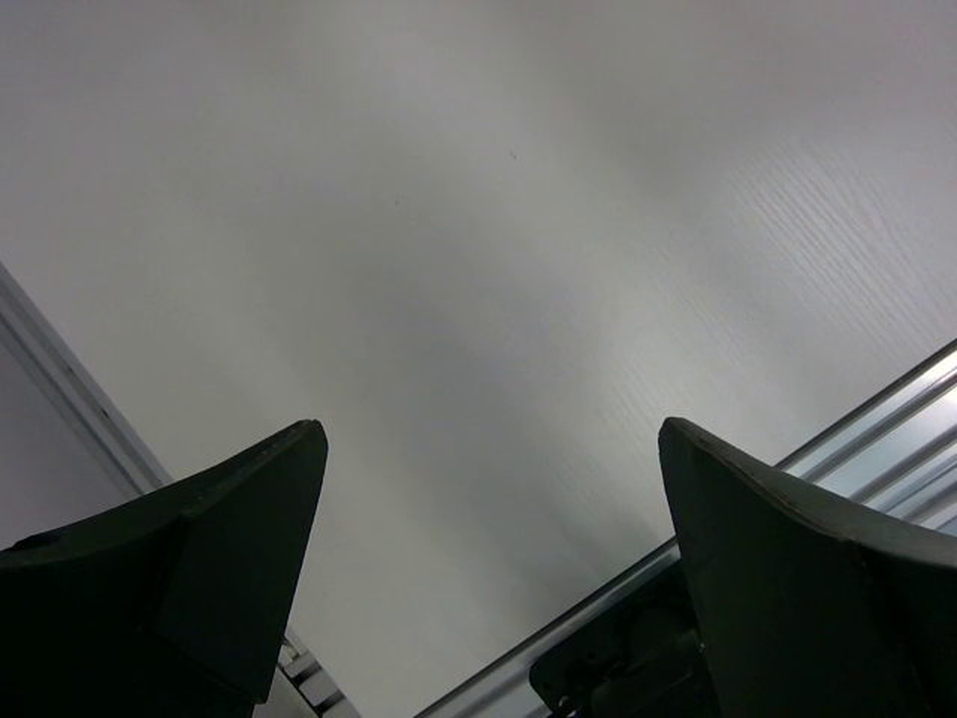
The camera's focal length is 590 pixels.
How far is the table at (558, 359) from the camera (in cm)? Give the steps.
Real span ~ 59.6 cm
Edge pixels: (82, 359), (921, 359)
Span in pixels = 921 - 82 = 839 px
Depth = focal length * real span / span in pixels = 590 * 59.6 / 839 = 41.9 cm
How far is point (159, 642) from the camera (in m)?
0.078
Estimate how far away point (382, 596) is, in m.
0.433
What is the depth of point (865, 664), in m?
0.067
